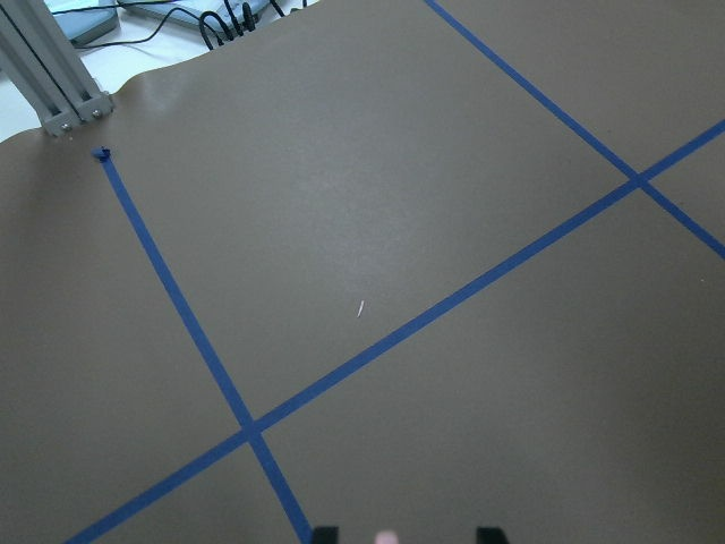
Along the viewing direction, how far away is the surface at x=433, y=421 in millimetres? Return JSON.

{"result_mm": 378}

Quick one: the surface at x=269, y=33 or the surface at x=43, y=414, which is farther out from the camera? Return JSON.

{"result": "surface at x=269, y=33"}

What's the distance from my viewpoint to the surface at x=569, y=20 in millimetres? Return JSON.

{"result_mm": 573}

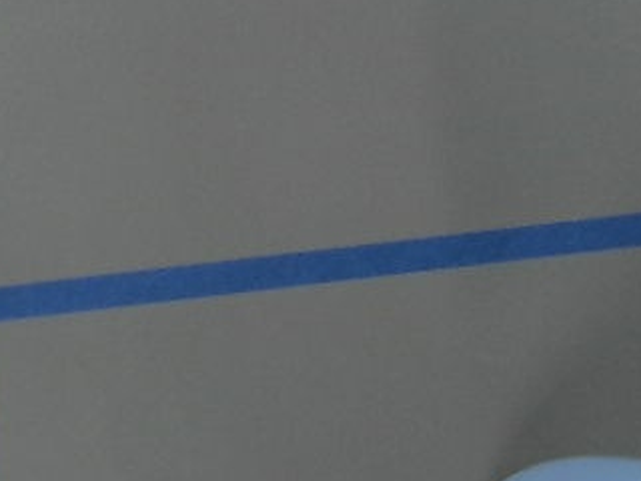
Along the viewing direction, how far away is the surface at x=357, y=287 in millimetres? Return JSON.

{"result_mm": 281}

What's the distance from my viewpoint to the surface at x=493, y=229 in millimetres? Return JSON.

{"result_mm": 284}

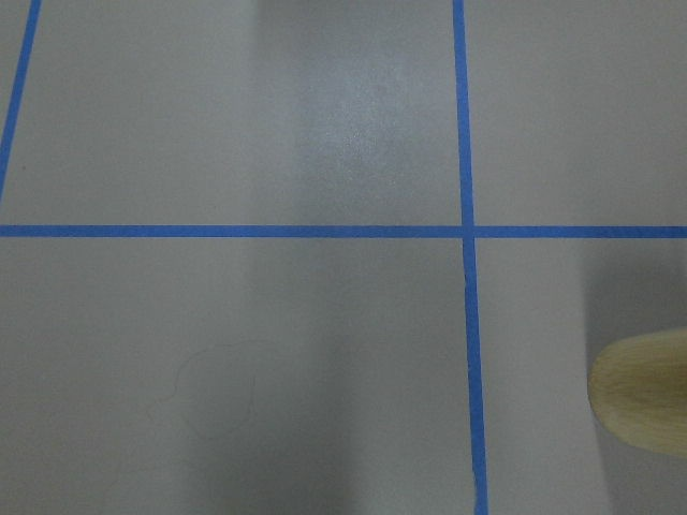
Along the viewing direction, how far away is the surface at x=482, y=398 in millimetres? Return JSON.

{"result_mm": 367}

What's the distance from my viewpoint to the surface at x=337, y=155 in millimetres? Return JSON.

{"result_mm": 419}

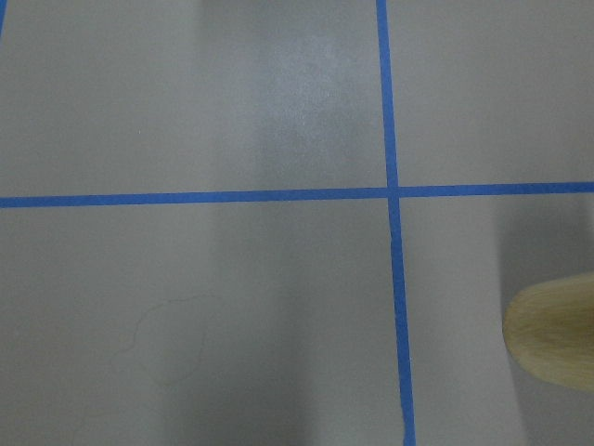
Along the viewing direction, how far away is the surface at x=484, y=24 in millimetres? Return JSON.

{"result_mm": 420}

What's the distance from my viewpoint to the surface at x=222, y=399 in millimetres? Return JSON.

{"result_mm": 350}

